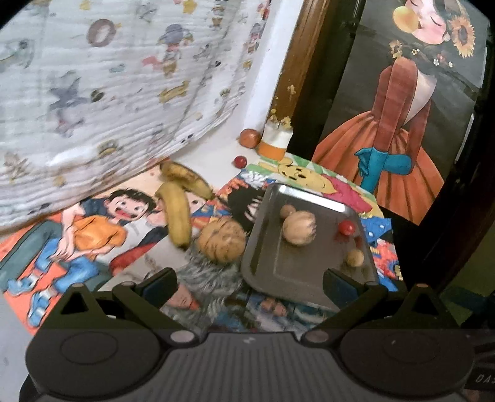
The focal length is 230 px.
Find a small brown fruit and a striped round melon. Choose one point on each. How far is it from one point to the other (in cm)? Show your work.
Small brown fruit: at (354, 258), depth ≈ 32.4 cm
Striped round melon: at (299, 228), depth ≈ 32.7 cm
Difference across the image ≈ 10.3 cm
Depth difference = 32.7 - 32.4 = 0.3 cm
Straight-line distance = √(difference across the image² + depth difference²) = √(10.3² + 0.3²) = 10.3 cm
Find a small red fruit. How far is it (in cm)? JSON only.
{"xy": [239, 161], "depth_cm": 53.5}
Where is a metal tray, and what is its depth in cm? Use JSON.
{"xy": [278, 272], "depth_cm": 29.0}
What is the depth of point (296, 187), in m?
0.498
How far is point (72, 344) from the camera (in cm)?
4.1
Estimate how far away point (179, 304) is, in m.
0.208
